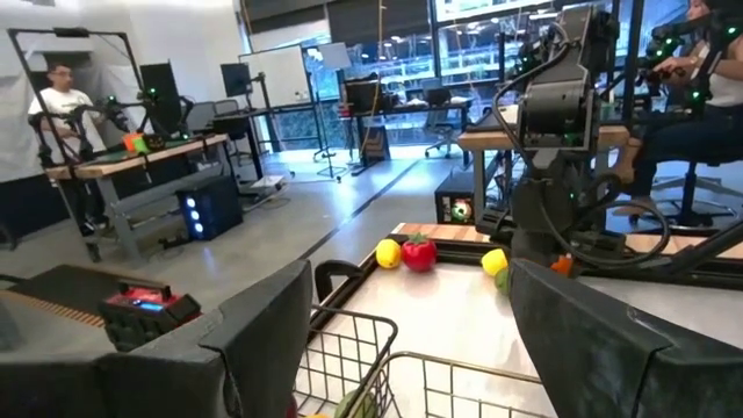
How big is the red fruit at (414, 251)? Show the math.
Physical size ~ 6.7 cm
Edges: (404, 244), (433, 263)
Size in pixels = sqrt((433 - 404)**2 + (263 - 244)**2) = 35 px
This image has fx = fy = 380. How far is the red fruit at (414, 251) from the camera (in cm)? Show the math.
Distance = focal length * physical size / size in pixels = 380 * 6.7 / 35 = 72.7 cm
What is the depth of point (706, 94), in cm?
185.7
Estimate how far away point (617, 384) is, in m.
0.064
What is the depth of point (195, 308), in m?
1.736
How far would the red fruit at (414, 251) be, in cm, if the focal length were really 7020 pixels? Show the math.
Distance = focal length * physical size / size in pixels = 7020 * 6.7 / 35 = 1343.8 cm
